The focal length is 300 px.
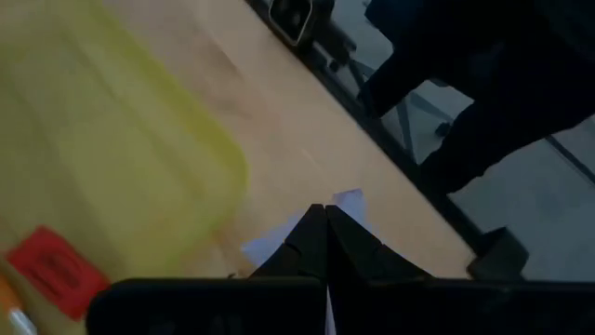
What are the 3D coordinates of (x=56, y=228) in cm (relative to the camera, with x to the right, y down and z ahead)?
(-13.1, 3.1, 16.0)

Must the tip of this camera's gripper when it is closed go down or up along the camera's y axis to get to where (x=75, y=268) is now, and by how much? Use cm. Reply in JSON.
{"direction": "down", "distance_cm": 2.9}

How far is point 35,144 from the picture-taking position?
0.583ft

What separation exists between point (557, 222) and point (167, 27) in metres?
0.385

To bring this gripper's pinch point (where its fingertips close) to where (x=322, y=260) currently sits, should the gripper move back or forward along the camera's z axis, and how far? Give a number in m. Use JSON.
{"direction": "back", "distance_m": 0.043}

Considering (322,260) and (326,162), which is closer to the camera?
(322,260)

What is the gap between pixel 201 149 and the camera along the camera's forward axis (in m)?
0.199

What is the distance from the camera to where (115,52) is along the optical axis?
0.712ft

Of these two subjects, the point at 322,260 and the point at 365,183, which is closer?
the point at 322,260

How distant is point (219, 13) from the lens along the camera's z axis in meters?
0.276

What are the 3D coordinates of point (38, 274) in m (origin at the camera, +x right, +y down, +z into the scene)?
(-0.124, 0.049, 0.141)

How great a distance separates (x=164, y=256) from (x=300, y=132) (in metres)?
0.128

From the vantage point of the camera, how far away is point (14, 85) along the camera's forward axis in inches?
7.53

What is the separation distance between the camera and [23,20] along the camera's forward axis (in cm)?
21.4

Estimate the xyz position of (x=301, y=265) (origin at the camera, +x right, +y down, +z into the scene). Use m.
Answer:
(0.000, 0.020, 0.064)

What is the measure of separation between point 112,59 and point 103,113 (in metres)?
0.046

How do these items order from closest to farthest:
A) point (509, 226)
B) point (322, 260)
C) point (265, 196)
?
1. point (322, 260)
2. point (265, 196)
3. point (509, 226)

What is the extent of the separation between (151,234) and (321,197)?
10.9cm

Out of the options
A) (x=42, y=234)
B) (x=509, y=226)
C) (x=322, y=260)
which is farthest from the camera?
(x=509, y=226)

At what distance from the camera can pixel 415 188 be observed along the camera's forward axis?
240 mm

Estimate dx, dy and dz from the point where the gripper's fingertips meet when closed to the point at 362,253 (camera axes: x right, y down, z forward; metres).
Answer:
(0.004, 0.000, -0.039)

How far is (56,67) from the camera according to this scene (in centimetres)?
20.4

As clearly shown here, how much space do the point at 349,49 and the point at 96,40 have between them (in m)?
0.193

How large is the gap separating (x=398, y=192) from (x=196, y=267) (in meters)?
0.154

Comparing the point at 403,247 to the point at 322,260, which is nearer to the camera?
the point at 322,260

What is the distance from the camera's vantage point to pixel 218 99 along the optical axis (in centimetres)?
22.8

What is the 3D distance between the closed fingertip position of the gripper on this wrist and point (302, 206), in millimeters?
96
